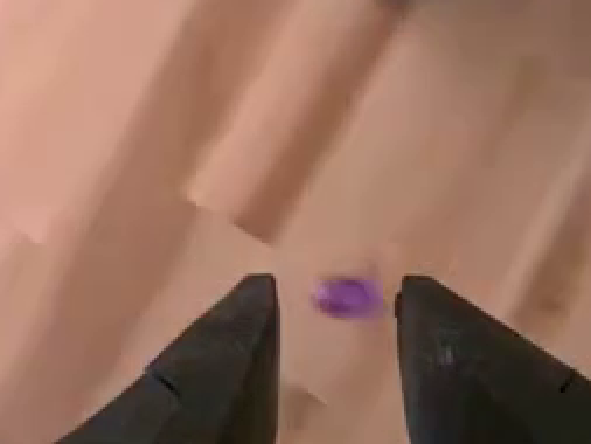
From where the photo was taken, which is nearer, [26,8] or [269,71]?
[269,71]

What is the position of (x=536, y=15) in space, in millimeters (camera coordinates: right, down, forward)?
(93, -81, 293)

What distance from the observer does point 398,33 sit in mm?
302

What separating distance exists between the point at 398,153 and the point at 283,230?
0.053 meters

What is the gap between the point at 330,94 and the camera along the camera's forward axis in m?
0.303

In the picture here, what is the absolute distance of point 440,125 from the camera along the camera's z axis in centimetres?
29.1

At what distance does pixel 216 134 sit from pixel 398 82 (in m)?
0.076

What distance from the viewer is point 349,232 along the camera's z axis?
0.953ft

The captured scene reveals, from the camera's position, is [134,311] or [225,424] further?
[134,311]

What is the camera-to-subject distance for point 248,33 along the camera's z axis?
1.035 ft

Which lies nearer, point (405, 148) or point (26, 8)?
point (405, 148)

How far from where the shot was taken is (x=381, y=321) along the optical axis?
281mm

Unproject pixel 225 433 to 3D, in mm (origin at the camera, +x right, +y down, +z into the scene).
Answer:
(-6, 17, 63)

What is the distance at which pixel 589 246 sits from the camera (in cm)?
27.2

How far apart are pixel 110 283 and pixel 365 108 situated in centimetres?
12.4

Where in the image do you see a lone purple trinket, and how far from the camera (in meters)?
(344, 300), 0.286 meters

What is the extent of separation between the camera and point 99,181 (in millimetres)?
315

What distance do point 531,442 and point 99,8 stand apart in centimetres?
31.0
